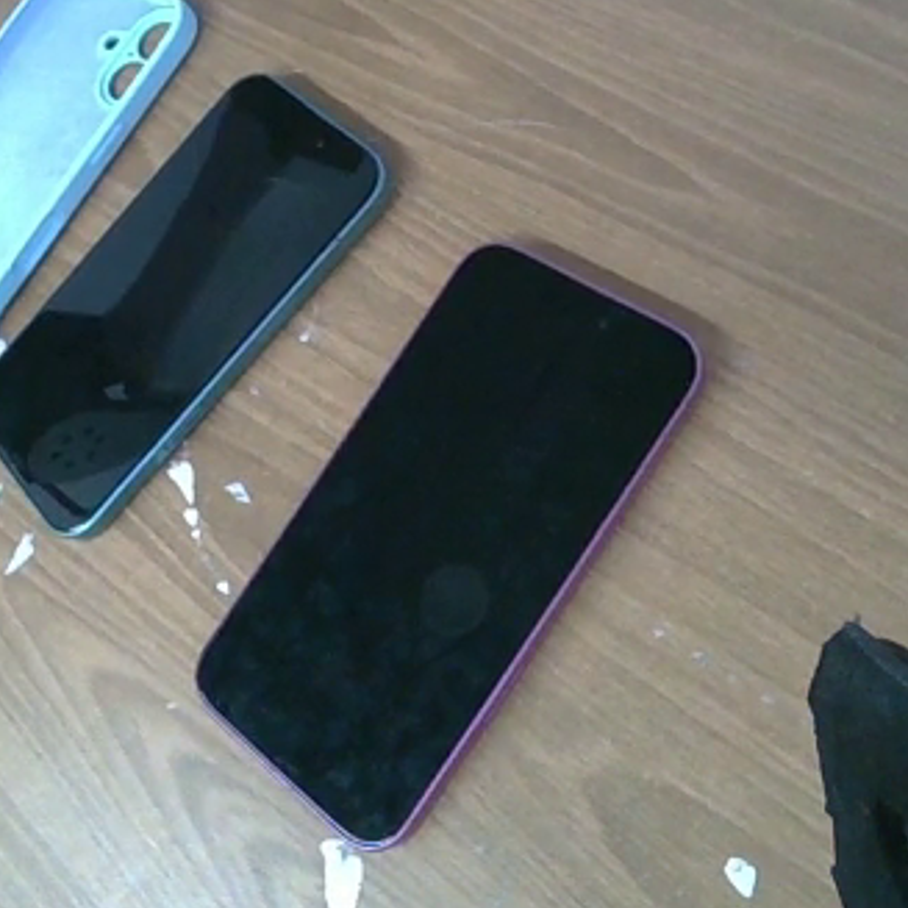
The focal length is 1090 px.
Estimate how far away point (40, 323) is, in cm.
35.0
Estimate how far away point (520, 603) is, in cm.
25.8
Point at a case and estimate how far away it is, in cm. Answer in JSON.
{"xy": [90, 45], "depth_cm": 38.9}
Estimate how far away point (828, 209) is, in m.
0.27
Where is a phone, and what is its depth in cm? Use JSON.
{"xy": [392, 615], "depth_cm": 27.0}
